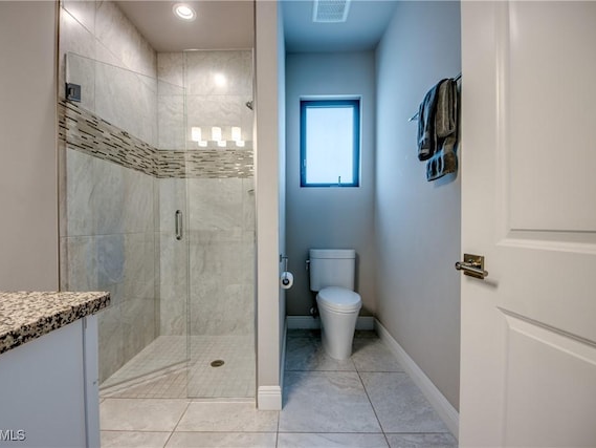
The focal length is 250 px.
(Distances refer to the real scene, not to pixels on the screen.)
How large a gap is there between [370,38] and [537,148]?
2.36 meters

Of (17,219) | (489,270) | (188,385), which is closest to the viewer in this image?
(489,270)

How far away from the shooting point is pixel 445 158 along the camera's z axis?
4.02ft

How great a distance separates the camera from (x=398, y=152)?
199cm

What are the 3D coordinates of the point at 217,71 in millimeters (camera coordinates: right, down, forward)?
(-701, -1308, 2160)

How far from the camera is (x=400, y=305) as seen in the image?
6.50ft

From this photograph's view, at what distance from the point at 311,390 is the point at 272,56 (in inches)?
78.7

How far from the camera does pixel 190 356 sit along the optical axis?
1.86 m

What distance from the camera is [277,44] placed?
139 centimetres

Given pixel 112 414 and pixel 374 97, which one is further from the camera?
pixel 374 97

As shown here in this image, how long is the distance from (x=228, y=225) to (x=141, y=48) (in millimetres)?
1601

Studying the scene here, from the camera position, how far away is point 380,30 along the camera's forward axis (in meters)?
2.30

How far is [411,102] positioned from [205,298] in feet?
7.08

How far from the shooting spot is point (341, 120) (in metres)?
2.70

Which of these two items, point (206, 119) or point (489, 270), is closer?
point (489, 270)

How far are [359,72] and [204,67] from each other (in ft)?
4.89

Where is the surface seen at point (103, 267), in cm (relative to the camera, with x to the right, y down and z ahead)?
(-131, 29, 164)

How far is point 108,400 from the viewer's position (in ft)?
4.85

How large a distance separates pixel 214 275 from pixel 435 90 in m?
1.96

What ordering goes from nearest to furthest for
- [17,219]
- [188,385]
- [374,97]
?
[17,219] < [188,385] < [374,97]

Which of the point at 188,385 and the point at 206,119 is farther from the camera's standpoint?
the point at 206,119

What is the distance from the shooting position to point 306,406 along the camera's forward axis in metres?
1.47

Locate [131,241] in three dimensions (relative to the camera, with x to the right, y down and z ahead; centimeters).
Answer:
(-129, 14, 191)
